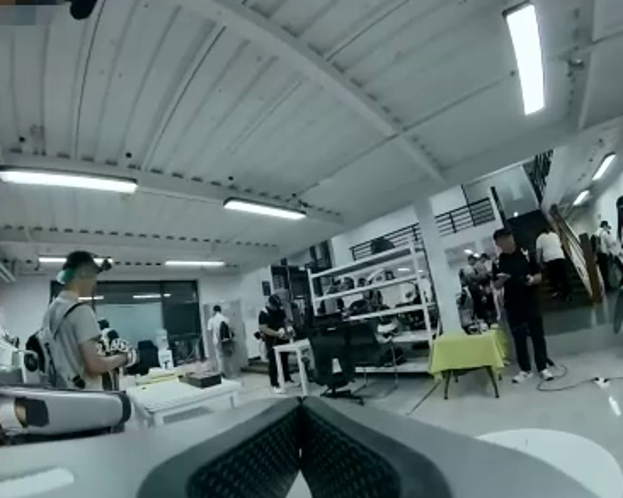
[request] Has point (102, 303) got more than 7 meters of space between it and the camera?
[reply] nope
[request] Compute the depth of point (169, 215) in camera coordinates. [m] Round it.
[reply] 3.7
[request] Give a pixel on the hall, and its distance along the optical axis in m.
[reply] (520, 296), 2.3 meters
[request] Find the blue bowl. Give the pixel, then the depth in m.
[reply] not found
